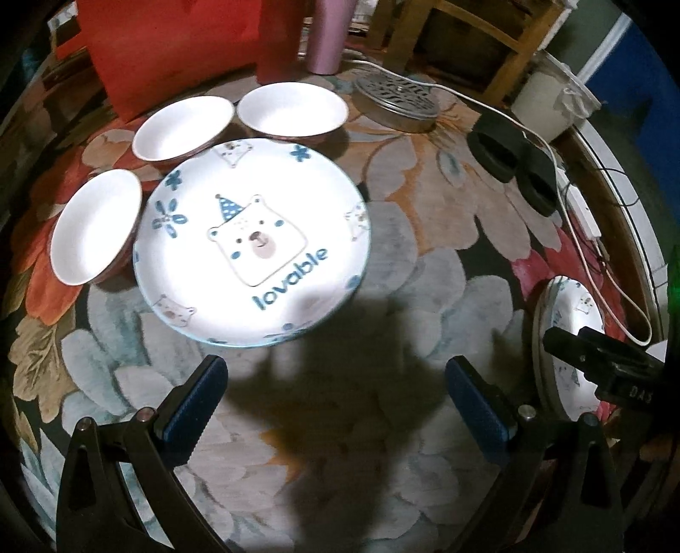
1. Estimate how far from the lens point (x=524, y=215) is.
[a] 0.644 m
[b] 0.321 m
[b] 0.321 m
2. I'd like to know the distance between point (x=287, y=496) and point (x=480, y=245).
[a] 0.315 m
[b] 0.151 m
[a] 0.315 m
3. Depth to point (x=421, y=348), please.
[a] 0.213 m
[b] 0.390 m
[a] 0.213 m
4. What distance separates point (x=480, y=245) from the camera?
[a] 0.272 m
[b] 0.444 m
[a] 0.272 m
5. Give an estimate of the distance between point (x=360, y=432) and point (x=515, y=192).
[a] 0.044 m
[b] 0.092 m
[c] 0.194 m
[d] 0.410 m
[d] 0.410 m
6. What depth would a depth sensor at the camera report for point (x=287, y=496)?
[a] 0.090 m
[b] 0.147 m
[b] 0.147 m
